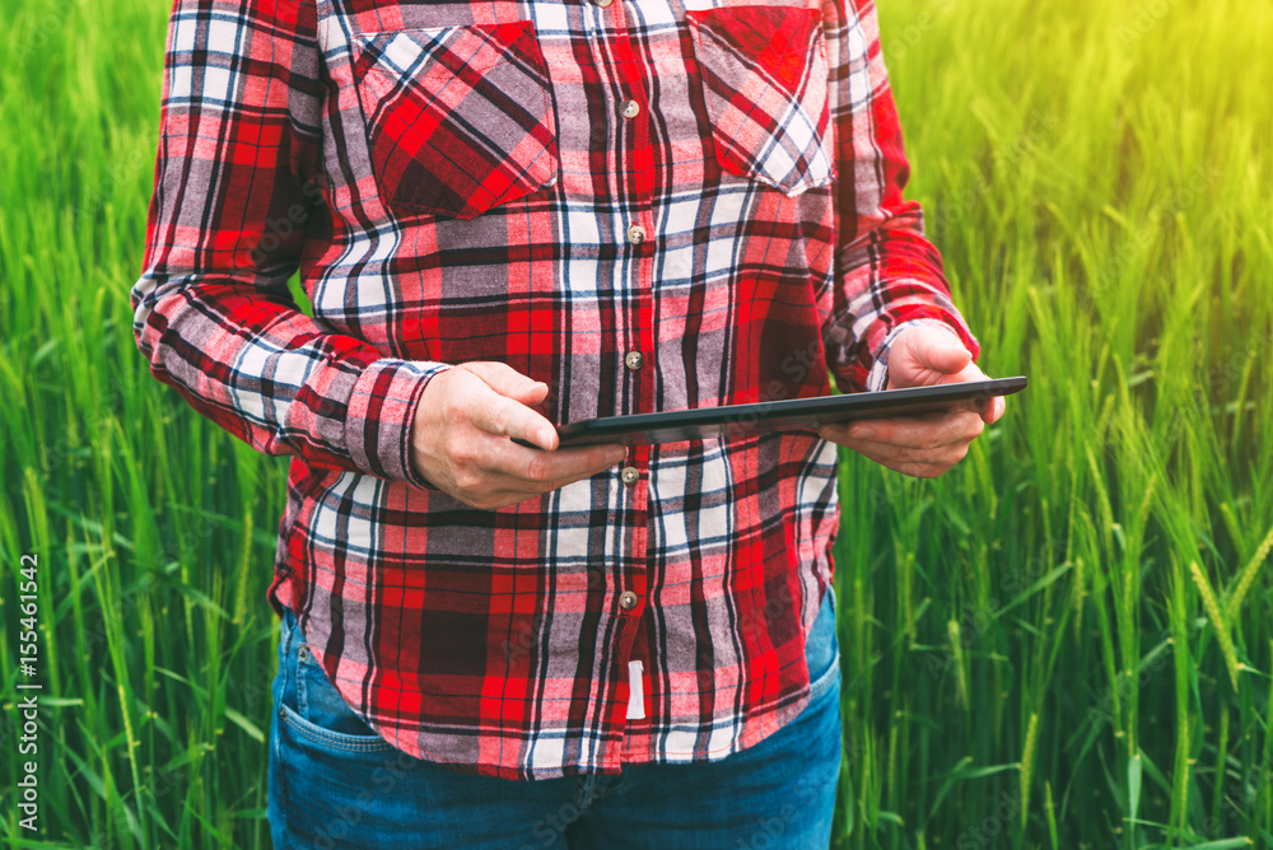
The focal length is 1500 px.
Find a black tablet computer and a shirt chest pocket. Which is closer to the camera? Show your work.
Black tablet computer: pixel (778, 415), depth ≈ 72.8 cm
Shirt chest pocket: pixel (457, 116), depth ≈ 82.4 cm
Comparison: 72.8 < 82.4
Answer: black tablet computer
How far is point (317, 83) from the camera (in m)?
0.829
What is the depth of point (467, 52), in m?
0.816
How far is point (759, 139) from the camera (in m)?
0.846
